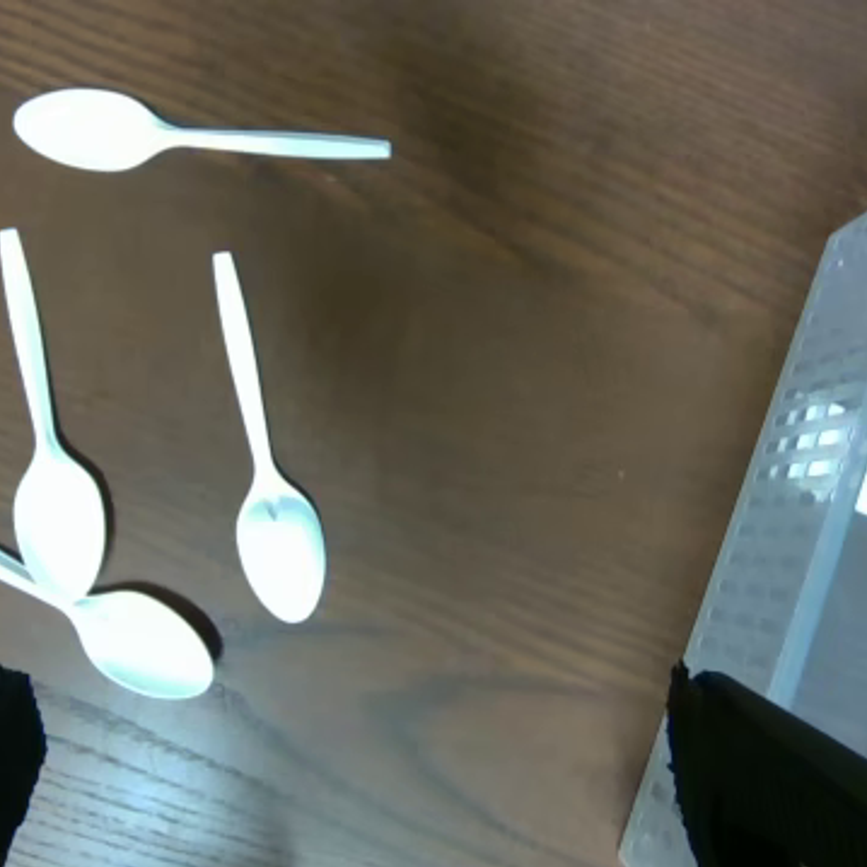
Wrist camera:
For someone standing across from the camera and looking straight back at it, is the slim white plastic spoon located at 143,648 to the left or right of the white spoon handle located at 10,252?
Answer: left
If the gripper visits the slim white plastic spoon located at 143,648 and then comes home, is the homeward part of the trip rightward as seen from the wrist camera?
Answer: yes
Which way should the white spoon handle located at 10,252 slide to get closer to the centre of the photo, right or left?
Answer: right
If your eyes travel down the frame, which of the slim white plastic spoon located at 143,648 or the white spoon handle located at 10,252 is the final one they meet?
Answer: the slim white plastic spoon
